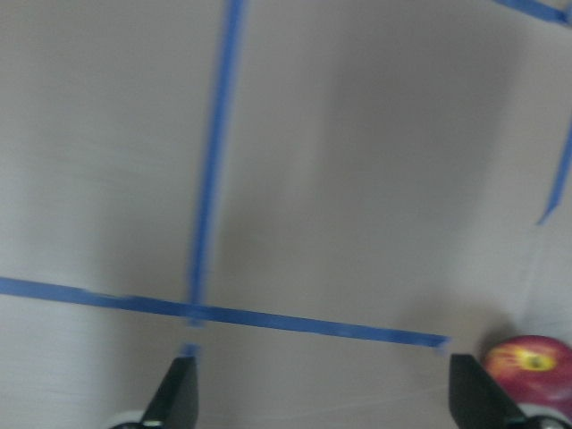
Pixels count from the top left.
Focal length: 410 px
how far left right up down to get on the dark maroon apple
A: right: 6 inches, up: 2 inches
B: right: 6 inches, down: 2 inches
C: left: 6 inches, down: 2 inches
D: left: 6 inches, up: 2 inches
B

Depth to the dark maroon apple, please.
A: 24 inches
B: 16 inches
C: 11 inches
C

